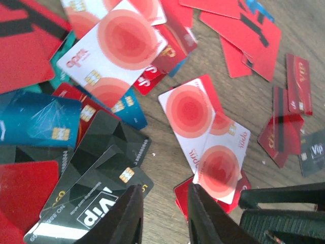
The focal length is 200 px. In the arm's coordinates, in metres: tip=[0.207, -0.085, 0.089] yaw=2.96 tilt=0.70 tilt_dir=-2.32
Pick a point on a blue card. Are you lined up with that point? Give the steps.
Blue card: at (35, 119)
Going straight down, the gripper lands at: (127, 178)
Error right in the image ≈ -0.068 m
Error up in the image ≈ 0.043 m
Image right, in the arm's axes = (cos(yaw), sin(yaw)) = (cos(2.96), sin(2.96)) = (-0.984, 0.181)
Image up, in the arm's axes = (-sin(yaw), cos(yaw)) = (-0.181, -0.984)
Move = error right × image right + error up × image up = -0.068 × (-0.984, 0.181) + 0.043 × (-0.181, -0.984) = (0.059, -0.055) m
Target = tip + move = (0.207, -0.085) + (0.059, -0.055) = (0.266, -0.140) m
Length of the move = √(0.059² + (-0.055)²) = 0.081 m
Lined up (within 0.02 m)? 0.081 ≥ 0.02, so no
